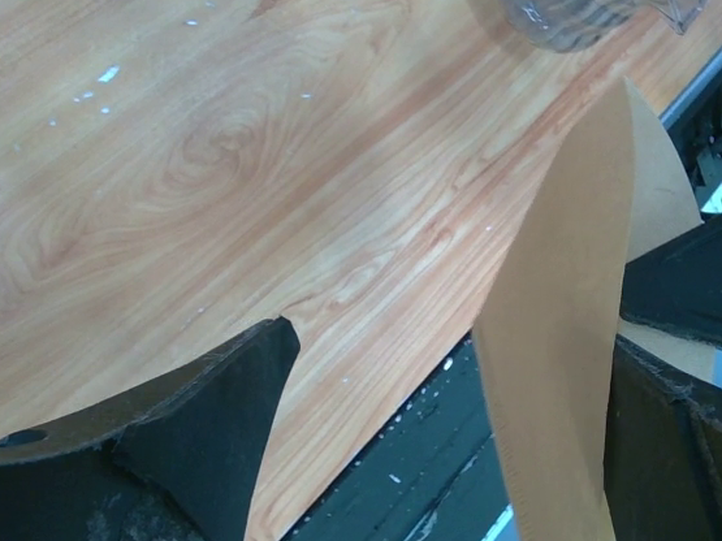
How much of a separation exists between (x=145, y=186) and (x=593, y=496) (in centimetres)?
19.9

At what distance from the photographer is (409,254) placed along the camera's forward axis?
30.2cm

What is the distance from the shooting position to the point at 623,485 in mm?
110

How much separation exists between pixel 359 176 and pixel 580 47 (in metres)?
0.148

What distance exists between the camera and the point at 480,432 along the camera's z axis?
34.4 centimetres

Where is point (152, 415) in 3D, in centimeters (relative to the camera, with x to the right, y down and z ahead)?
(-3.1, 2.2, 8.9)

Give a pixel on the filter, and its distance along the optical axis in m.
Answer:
[563, 340], 0.125 m

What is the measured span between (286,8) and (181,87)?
0.191 feet

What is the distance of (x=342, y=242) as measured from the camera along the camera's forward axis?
283mm

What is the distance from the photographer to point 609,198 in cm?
12.5

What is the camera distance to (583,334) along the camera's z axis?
12.4cm

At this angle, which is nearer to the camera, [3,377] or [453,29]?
[3,377]

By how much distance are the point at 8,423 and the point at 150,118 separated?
0.421 feet

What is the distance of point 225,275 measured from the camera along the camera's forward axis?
0.851ft

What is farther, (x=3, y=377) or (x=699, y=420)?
(x=3, y=377)

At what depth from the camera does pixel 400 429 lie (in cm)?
31.7

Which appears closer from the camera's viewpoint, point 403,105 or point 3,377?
point 3,377

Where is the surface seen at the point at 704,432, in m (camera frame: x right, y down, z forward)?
(0.051, 0.024, 0.077)
